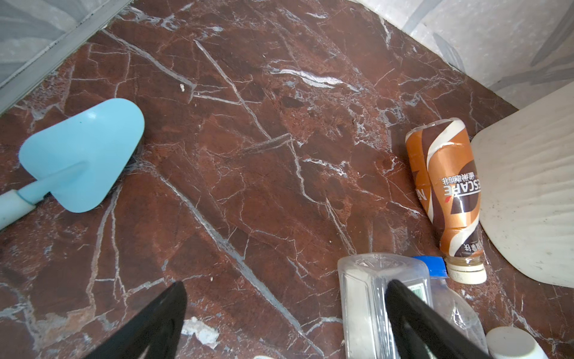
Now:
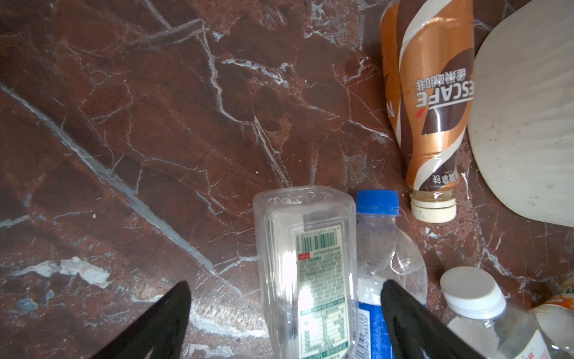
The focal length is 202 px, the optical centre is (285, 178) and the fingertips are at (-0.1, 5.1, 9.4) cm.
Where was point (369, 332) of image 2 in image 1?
out of view
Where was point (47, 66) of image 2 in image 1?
[192, 164]
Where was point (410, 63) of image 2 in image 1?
[435, 166]
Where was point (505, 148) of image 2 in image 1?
[507, 223]
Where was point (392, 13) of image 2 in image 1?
[417, 136]
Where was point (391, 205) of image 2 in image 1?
[440, 268]
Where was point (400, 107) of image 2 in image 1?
[431, 194]
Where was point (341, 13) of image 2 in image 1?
[375, 129]
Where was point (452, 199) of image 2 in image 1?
[481, 264]
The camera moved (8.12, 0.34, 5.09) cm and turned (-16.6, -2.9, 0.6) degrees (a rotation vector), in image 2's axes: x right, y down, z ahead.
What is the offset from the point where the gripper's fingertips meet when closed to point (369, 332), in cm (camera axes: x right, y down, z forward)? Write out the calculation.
Same point in image 1: out of view, so can't triangulate
Depth by eye ≈ 12.7 cm
Right of the camera ≈ 5.3 cm
Down from the camera ≈ 9.1 cm
Offset = (right, down, depth) - fingertips = (5.3, 9.1, 12.7) - (-0.1, 5.1, 9.4) = (5.4, 4.0, 3.3) cm
Is that point where the fingertips would close? no
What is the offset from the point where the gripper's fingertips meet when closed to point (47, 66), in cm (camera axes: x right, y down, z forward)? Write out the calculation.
Same point in image 1: (192, 164)
Lens distortion: small
With the camera's turn undone = (192, 164) rotated by (16.6, 2.9, -0.6) degrees = (198, 104)
Disparity in x = 198 - 47 = 151 px
Pixels from centre = 198 - 285 = -87 px
Depth = (focal length × move right - pixels from centre × move ahead) / disparity = (202 × 8.12 - (-87) × 5.09) / 151 = (1640.24 - (-442.83)) / 151 = 2083.07 / 151 = 13.8 cm
Right of the camera ≈ -16.3 cm
Down from the camera ≈ -7.2 cm
Offset = (right, down, depth) - fingertips = (-16.3, -7.2, 13.8) - (-0.1, 5.1, 9.4) = (-16.2, -12.3, 4.4) cm
Is that point where the fingertips would close? no
